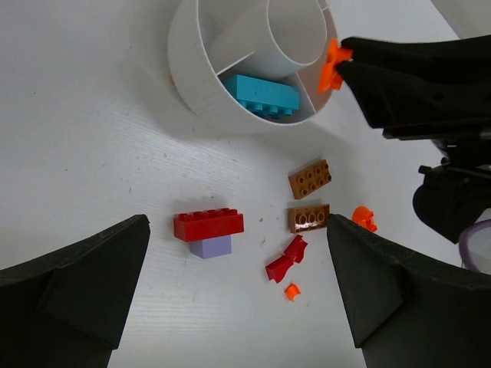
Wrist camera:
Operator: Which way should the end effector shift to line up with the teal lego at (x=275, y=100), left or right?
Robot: Right
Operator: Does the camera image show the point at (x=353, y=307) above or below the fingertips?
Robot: Below
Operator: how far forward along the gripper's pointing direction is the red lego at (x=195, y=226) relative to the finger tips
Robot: 6.8 centimetres
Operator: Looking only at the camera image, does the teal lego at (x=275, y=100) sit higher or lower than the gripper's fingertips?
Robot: Higher
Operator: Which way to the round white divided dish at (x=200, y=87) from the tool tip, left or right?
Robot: Left
